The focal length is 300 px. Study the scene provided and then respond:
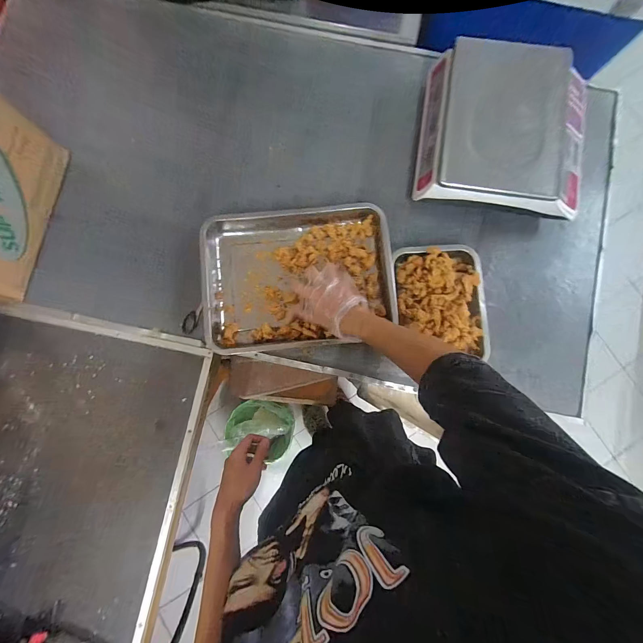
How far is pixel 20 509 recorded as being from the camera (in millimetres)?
627

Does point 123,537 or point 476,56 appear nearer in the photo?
point 476,56

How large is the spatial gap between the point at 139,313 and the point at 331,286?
434 millimetres

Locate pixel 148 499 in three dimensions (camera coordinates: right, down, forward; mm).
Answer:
(-360, 370, 624)

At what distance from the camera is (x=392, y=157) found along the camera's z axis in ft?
2.294

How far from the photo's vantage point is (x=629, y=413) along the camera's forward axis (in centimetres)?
138.3

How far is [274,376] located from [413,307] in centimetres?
49.4

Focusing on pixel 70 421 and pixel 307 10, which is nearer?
pixel 70 421

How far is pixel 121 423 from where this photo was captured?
2.128 ft

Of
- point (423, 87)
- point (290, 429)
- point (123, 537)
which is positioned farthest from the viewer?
point (290, 429)

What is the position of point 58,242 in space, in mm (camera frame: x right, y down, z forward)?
(-569, -171, 650)

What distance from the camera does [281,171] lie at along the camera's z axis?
0.691m

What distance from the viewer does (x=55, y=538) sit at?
629 millimetres

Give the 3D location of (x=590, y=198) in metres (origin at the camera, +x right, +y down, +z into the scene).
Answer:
(0.612, -0.280, 0.685)

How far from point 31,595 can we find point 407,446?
2.672 ft

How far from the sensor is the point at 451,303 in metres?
0.604

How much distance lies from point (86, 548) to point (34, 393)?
0.341 metres

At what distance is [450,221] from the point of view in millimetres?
677

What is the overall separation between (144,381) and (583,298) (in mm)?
970

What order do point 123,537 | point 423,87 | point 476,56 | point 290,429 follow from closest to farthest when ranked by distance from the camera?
1. point 476,56
2. point 123,537
3. point 423,87
4. point 290,429

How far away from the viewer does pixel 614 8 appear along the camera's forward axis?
2.191 feet

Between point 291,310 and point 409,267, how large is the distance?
0.867 ft

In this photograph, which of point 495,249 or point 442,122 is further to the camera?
point 495,249
